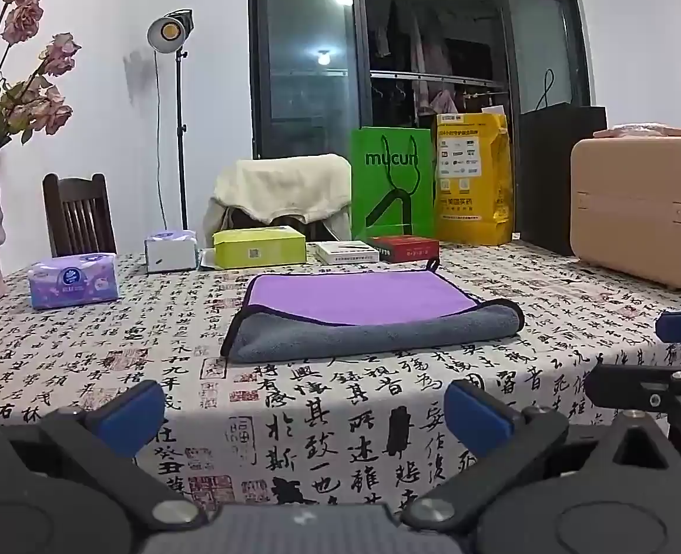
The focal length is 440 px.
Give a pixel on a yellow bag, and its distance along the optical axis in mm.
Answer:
(472,178), 971 mm

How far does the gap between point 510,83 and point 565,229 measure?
2.17m

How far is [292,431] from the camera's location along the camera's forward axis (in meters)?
0.31

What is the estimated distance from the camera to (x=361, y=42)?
2313mm

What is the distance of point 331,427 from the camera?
0.32 meters

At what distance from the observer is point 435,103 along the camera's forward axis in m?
3.25

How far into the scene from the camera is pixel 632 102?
2656 millimetres

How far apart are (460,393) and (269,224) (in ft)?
5.46

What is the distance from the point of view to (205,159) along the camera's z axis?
7.065 feet

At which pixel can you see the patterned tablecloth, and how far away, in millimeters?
[73,354], 385 millimeters

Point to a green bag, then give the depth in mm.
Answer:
(389,183), 957 mm

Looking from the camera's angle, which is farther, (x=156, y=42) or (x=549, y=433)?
(x=156, y=42)

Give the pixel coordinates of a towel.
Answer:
(366,316)

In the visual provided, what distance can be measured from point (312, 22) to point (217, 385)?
2499mm

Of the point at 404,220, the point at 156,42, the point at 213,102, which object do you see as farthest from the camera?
the point at 213,102

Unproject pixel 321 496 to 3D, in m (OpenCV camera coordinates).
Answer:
(-0.013, 0.175, 0.321)

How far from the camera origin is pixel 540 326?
0.45 meters

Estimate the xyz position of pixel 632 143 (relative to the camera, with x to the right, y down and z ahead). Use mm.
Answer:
(484, -215, 581)

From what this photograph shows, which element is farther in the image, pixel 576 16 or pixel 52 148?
pixel 576 16

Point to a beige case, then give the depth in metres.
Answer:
[649,210], 0.569 metres

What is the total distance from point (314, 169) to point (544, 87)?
1962 mm

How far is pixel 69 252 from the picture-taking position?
1.07 metres
